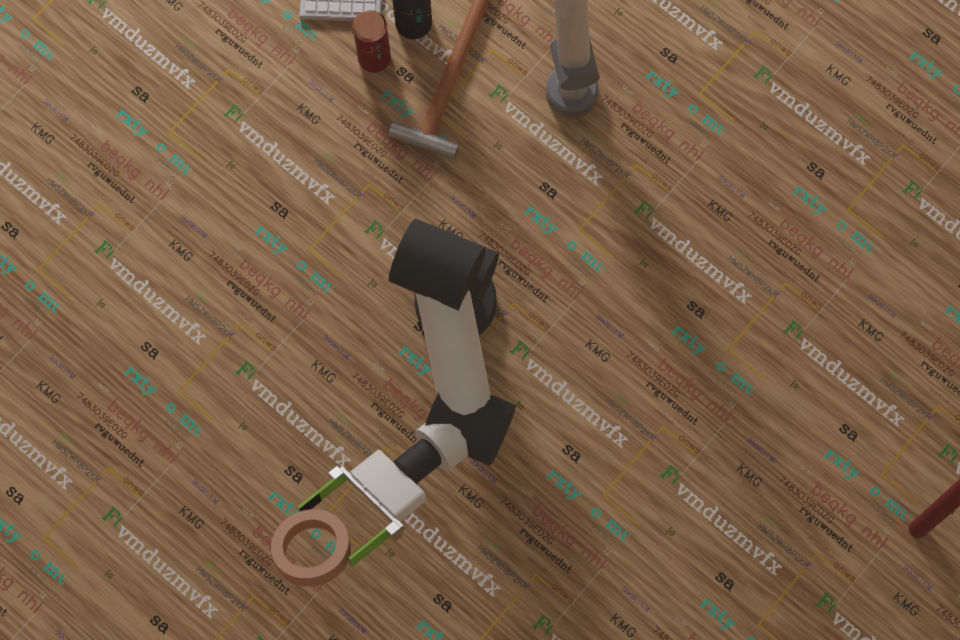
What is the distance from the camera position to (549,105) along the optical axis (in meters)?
3.358

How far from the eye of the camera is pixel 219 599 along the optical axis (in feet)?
10.366

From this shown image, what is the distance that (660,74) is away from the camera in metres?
3.375

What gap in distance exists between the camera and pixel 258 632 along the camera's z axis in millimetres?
3146

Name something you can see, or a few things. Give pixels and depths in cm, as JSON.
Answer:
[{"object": "hammer", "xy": [443, 92], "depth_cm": 334.3}]

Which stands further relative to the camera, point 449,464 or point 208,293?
point 208,293

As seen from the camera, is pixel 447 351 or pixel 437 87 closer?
pixel 447 351

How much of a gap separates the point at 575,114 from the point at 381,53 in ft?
1.049

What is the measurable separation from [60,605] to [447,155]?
90.9 centimetres

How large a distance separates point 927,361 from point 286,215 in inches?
40.09

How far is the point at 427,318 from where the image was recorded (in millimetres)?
2931

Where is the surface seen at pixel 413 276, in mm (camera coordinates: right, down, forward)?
(-91, -59, 2889)

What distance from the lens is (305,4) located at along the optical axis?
11.144 ft

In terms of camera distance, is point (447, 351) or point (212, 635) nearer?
point (447, 351)

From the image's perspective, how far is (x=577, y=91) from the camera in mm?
3292

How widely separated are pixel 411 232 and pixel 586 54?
46.7 centimetres

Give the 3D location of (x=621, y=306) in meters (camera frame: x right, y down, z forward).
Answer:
(0.219, -0.021, 3.275)

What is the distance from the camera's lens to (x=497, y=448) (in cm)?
302.8
